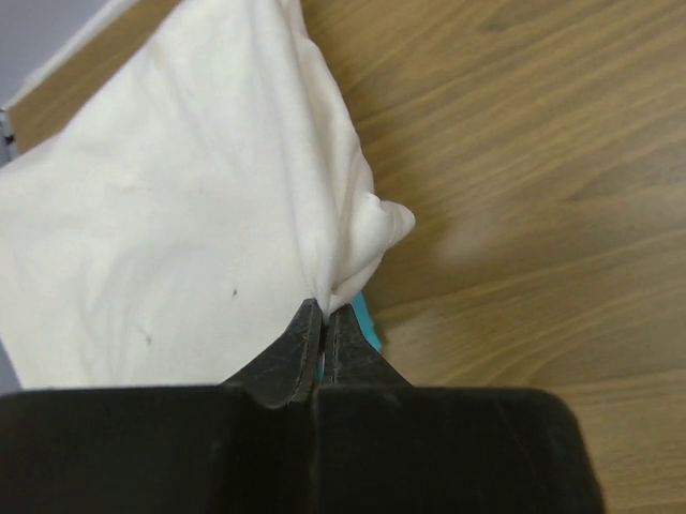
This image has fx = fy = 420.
Query: Give me the depth of the spot at pixel (442,48).
Result: 0.211m
Query: Give me the depth of the spot at pixel (178,159).
Result: 0.238m
Query: Give me the depth of the spot at pixel (332,144).
Result: 0.169m
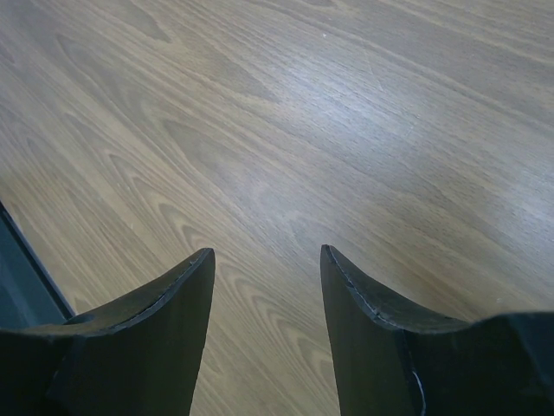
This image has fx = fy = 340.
Query: Give me the depth of the spot at pixel (409,377).
Result: 0.055m
Query: Give me the depth of the spot at pixel (87,321).
Result: 0.072m
Query: Give me the depth of the spot at pixel (344,353).
Result: 0.093m
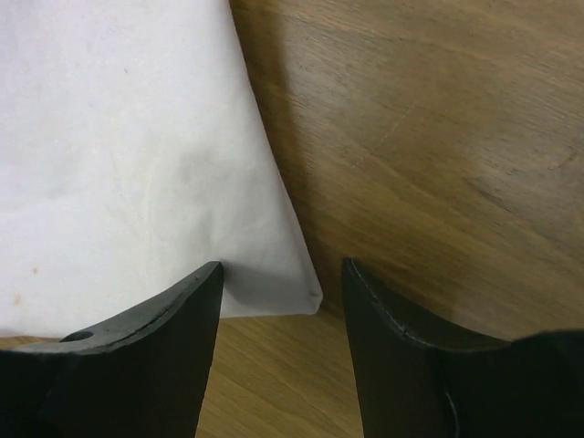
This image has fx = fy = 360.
Query: Give me the depth of the spot at pixel (224,77).
Result: 0.132m
Query: Give me the depth of the spot at pixel (138,46).
Result: 0.142m
Query: Give me the depth of the spot at pixel (422,184).
Result: 0.132m
